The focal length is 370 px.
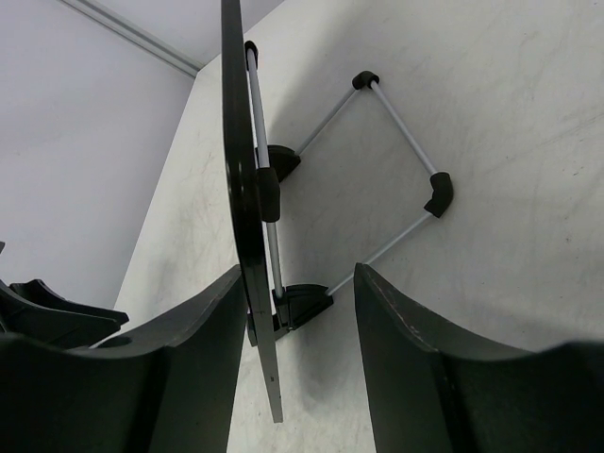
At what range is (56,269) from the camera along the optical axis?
704 millimetres

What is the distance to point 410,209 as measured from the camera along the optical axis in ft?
0.74

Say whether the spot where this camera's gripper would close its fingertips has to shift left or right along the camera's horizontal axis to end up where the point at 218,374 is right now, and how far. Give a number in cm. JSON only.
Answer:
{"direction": "left", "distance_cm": 2.1}

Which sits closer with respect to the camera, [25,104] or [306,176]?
[306,176]

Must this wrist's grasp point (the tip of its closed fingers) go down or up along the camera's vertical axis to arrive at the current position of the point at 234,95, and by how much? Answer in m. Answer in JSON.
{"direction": "up", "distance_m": 0.047}

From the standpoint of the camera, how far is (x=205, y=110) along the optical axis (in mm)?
657

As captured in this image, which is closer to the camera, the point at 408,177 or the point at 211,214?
the point at 408,177

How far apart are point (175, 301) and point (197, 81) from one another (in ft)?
1.67

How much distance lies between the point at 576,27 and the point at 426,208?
11.4cm

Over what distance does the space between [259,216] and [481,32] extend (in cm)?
23.0

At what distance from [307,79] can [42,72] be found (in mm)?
576

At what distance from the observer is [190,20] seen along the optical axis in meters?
0.66

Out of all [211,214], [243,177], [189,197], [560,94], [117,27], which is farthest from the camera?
[117,27]

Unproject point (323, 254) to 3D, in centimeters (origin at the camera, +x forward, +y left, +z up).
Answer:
(27.9, -1.5, -1.7)

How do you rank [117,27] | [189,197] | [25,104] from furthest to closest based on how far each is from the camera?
[117,27]
[25,104]
[189,197]

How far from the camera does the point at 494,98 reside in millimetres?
206

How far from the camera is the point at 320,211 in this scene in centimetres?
29.9

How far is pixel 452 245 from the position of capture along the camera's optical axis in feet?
0.65

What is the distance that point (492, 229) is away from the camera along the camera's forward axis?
0.18 metres

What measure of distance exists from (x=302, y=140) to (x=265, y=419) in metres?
0.24

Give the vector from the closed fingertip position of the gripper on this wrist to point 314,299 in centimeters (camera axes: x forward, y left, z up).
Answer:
(10.1, -0.9, -2.9)

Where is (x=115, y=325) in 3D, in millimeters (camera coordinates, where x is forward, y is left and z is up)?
(377, 193, -96)

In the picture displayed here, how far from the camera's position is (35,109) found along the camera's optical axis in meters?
0.67

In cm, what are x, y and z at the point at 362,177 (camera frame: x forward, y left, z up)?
(27.2, -4.4, 4.0)

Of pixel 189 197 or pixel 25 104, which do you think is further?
pixel 25 104

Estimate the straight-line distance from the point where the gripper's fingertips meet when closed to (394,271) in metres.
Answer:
0.09

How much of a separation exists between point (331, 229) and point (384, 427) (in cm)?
19.3
